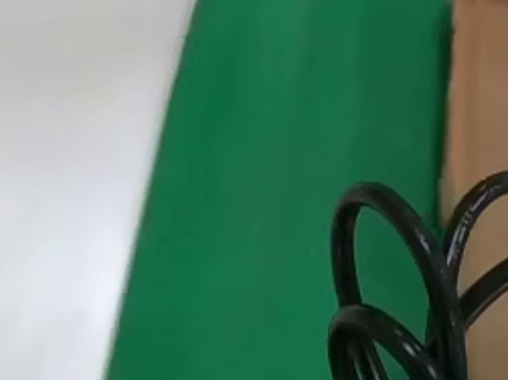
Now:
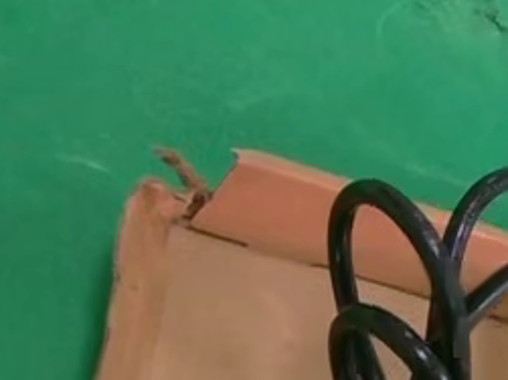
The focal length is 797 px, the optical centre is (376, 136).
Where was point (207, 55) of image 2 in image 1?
out of view
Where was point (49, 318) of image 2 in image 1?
[413, 50]
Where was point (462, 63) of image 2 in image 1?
out of view
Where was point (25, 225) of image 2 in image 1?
[389, 1]
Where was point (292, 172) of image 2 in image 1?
out of view
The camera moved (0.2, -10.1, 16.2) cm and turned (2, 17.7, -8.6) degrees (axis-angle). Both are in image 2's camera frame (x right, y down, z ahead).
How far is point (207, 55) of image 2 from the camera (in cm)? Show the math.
Same point in image 1: out of view, so can't triangulate
Depth by eye ≈ 34.8 cm
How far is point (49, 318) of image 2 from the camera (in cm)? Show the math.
Same point in image 1: (413, 50)
Lens distortion: small
Corrected for the turn = (413, 50) rotated by (-2, -17.7, 8.6) degrees = (174, 64)
Disparity in y = 64 - 318 = -254 px
Pixels from centre = 64 - 136 = -72 px
Depth = (focal length * move down - pixels from centre * move ahead) / disparity = (797 * (-10.1) - (-72) * 16.2) / (-254) = (-8049.7 - (-1166.4)) / (-254) = -6883.3 / (-254) = 27.1 cm
